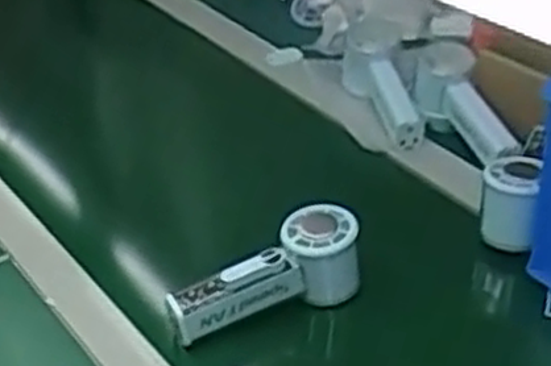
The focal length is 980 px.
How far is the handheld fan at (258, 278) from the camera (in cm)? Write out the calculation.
Edge pixels: (165, 298), (356, 246)
True size ≈ 15.1 cm
Apparent size = √((356 − 165)² + (298 − 246)²) = 198 px
Distance from the camera = focal length × true size ÷ apparent size = 980 × 15.1 ÷ 198 = 74.7 cm
